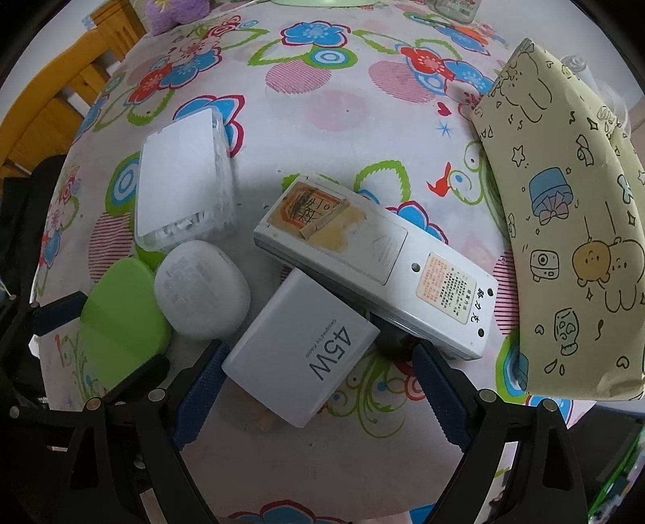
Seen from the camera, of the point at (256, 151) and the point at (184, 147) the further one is the point at (256, 151).
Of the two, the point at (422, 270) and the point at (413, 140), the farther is the point at (413, 140).
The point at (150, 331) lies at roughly 118 mm from the camera.
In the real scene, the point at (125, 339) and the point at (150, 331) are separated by 25 mm, point to point.
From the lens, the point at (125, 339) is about 117 mm away.
